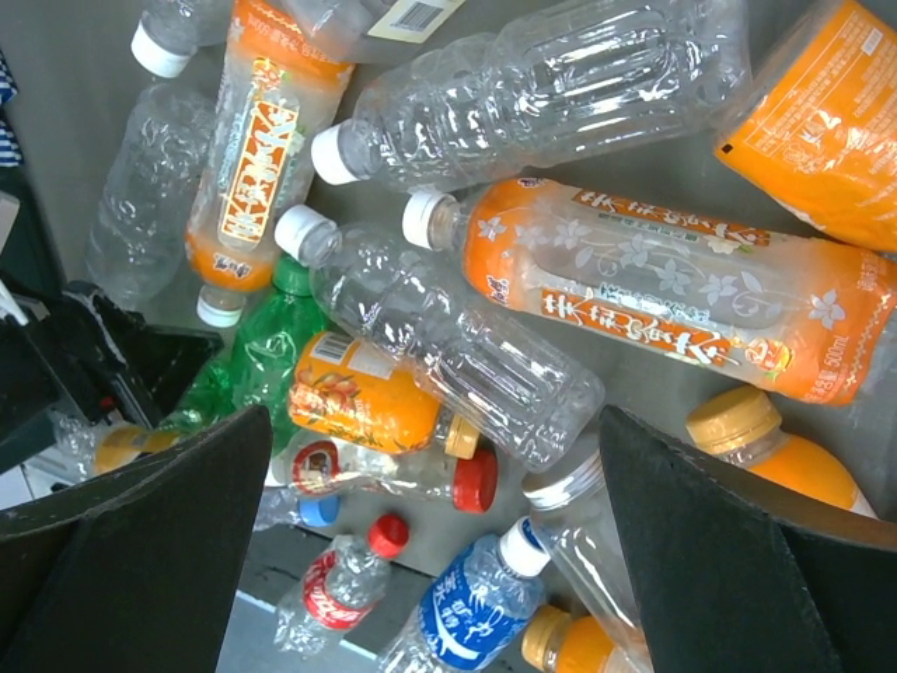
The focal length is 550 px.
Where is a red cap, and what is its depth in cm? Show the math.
Position in the image: (474, 484)
Endpoints: (471, 512), (480, 445)
Size in pixels = sqrt((480 - 471)^2 + (512 - 445)^2) = 68 px
True size ≈ 4.2 cm
Depth = focal length * true size / size in pixels = 550 * 4.2 / 68 = 34.0 cm
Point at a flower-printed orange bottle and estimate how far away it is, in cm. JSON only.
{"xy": [786, 314], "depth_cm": 20.8}
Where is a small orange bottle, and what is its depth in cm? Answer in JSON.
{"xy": [736, 426], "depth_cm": 25.4}
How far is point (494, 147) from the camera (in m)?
0.25
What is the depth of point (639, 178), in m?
0.27
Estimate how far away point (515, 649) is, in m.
0.42
